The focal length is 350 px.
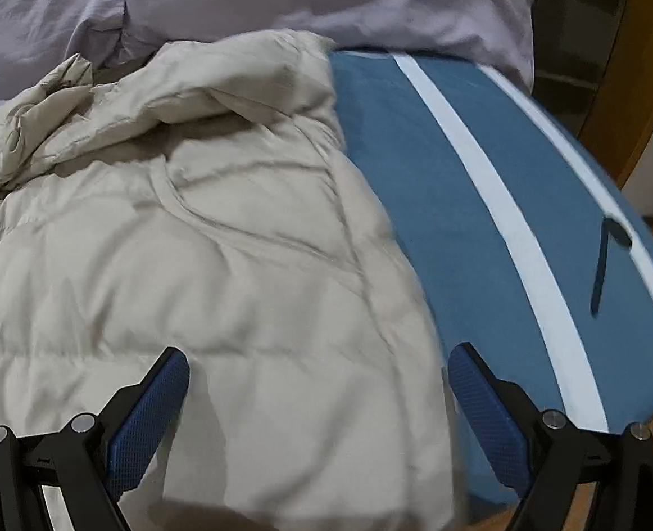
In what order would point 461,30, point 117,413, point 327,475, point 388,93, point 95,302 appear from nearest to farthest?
point 117,413
point 327,475
point 95,302
point 388,93
point 461,30

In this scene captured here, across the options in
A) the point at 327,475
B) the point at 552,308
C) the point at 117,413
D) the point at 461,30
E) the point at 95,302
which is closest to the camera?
the point at 117,413

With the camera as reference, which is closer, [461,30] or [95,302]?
[95,302]

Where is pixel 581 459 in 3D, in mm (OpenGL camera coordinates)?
(56, -43, -51)

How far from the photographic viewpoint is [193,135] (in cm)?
19.9

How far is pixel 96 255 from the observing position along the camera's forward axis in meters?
0.125

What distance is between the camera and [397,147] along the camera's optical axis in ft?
0.836

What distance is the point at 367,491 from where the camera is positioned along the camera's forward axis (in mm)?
87

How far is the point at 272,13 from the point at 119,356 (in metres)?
0.415

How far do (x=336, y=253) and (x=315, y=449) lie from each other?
7.8cm

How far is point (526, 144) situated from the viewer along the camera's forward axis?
26.9 cm

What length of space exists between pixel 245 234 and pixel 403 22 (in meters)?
0.394

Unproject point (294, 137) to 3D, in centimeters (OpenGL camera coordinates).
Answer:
(-1.8, 7.3, -18.7)

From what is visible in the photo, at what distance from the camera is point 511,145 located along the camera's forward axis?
26.5 centimetres

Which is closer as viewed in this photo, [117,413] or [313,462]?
[117,413]

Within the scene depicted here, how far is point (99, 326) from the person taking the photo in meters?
0.117

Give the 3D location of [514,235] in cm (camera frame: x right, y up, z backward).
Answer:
(12.0, 1.8, -19.8)

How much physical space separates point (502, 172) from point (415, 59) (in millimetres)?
245

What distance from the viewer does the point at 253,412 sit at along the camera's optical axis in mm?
101

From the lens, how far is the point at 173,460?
89 millimetres

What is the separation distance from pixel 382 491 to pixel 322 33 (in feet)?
1.485

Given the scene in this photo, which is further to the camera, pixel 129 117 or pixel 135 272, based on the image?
pixel 129 117

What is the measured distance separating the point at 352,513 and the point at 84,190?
0.716ft
